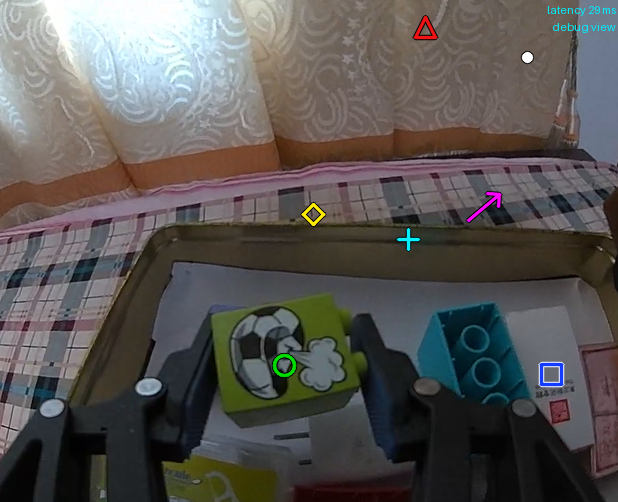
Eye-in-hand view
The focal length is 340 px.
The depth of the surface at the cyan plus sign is 17.2 cm.
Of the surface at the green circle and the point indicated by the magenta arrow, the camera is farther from the point indicated by the magenta arrow.
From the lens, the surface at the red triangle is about 21.0 cm away.
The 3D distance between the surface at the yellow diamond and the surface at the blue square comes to 19.4 cm.
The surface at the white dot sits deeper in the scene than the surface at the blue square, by 11.1 cm.
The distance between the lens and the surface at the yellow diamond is 25.4 cm.
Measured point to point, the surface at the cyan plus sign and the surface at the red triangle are 17.7 cm apart.
